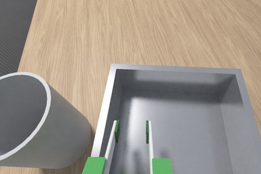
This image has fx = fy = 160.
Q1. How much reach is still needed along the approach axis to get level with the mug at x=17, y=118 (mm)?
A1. Roughly 9 mm

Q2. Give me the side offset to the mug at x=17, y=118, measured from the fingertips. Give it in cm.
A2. Left by 13.2 cm

